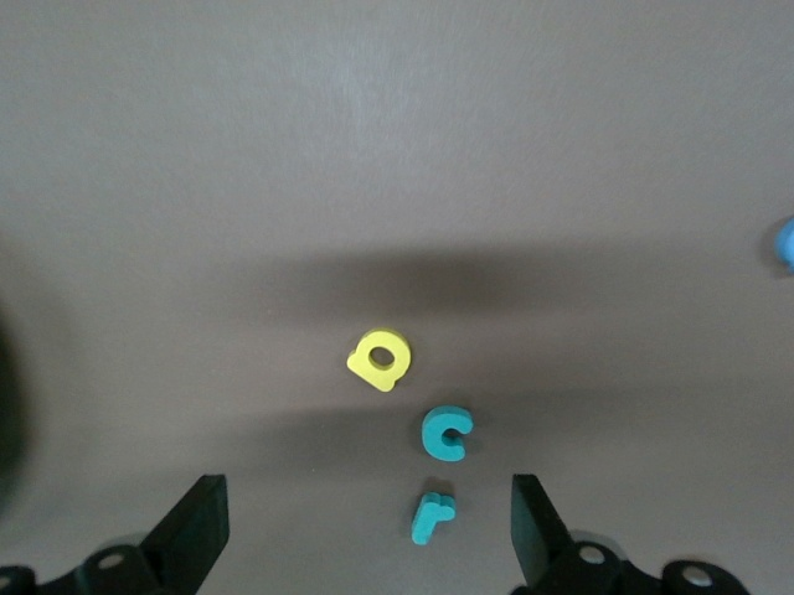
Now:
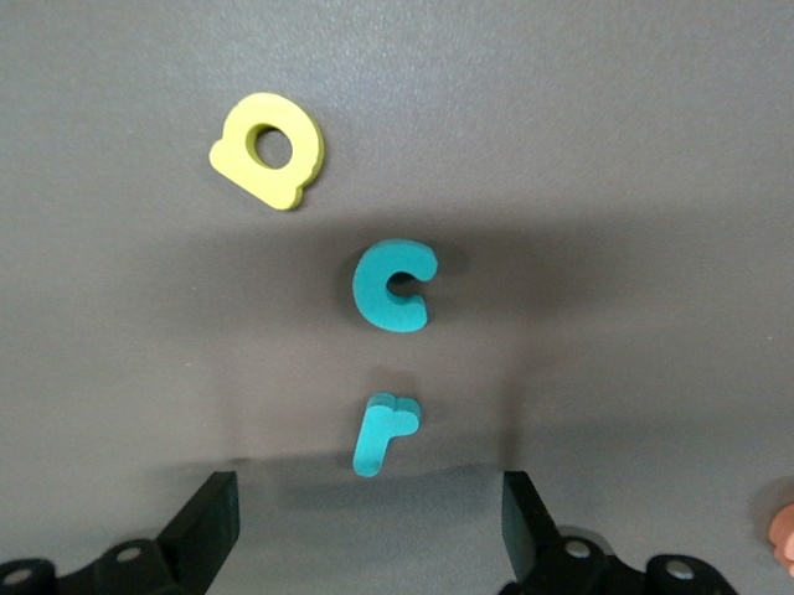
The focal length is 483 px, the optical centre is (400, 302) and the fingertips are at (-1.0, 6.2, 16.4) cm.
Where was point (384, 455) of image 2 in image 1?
[432, 532]
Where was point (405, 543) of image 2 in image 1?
[441, 587]
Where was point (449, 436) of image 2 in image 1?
[476, 521]
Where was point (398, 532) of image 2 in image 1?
[437, 579]
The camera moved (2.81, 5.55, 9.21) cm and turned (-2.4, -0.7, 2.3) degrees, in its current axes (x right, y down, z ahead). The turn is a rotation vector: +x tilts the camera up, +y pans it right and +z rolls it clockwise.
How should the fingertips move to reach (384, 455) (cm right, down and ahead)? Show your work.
Same point in image 1: (432, 532)
Lens distortion: small
Without the rotation = (432, 532) rotated by (2.4, 0.7, -2.3) degrees = (446, 506)
Shift in x = 446 - 384 = 62 px
Pixels from centre = 446 - 400 = 46 px
Depth = (focal length * move right - pixels from centre * move ahead) / shift = (483 * 2.81 - 46 * 9.21) / 62 = (1357.23 - 423.66) / 62 = 933.57 / 62 = 15.1 cm
Right of the camera = (x - centre x) * depth / focal length = (384 - 400) * 15.1 / 483 = -0.5 cm
Down from the camera = (y - centre y) * depth / focal length = (455 - 302) * 15.1 / 483 = 4.8 cm
From the fingertips = (right, down, depth) - fingertips = (-0.5, 4.8, 15.1) - (-1.0, 6.2, 16.4) = (0.5, -1.4, -1.3) cm
Would closing now pinch that exact spot? maybe
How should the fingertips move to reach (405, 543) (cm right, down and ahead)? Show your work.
Same point in image 1: (441, 587)
Lens distortion: small
Without the rotation = (441, 587) rotated by (2.4, 0.7, -2.3) degrees = (457, 559)
Shift in x = 457 - 405 = 52 px
Pixels from centre = 457 - 400 = 57 px
Depth = (focal length * move right - pixels from centre * move ahead) / shift = (483 * 2.81 - 57 * 9.21) / 52 = (1357.23 - 524.97) / 52 = 832.26 / 52 = 16.0 cm
Right of the camera = (x - centre x) * depth / focal length = (405 - 400) * 16.0 / 483 = 0.2 cm
Down from the camera = (y - centre y) * depth / focal length = (543 - 302) * 16.0 / 483 = 8.0 cm
From the fingertips = (right, down, depth) - fingertips = (0.2, 8.0, 16.0) - (-1.0, 6.2, 16.4) = (1.2, 1.8, -0.4) cm
Would closing now pinch that exact spot? no
